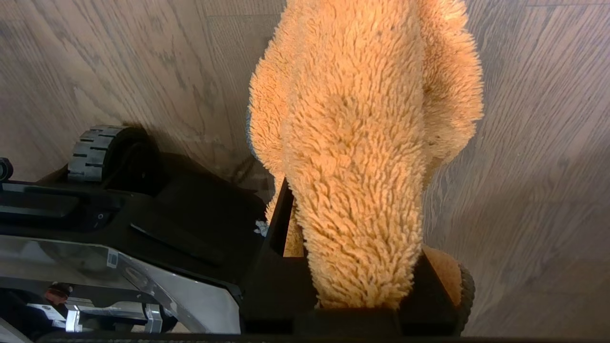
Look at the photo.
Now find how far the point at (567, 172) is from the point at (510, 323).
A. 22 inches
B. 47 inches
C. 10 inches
A
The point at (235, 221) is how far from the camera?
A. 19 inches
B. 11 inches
A
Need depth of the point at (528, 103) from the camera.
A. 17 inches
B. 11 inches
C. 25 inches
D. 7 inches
A
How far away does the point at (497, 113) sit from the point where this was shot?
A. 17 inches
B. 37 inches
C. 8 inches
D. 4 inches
A
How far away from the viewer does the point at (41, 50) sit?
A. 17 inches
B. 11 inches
A
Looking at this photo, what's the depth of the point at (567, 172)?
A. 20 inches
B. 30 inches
A
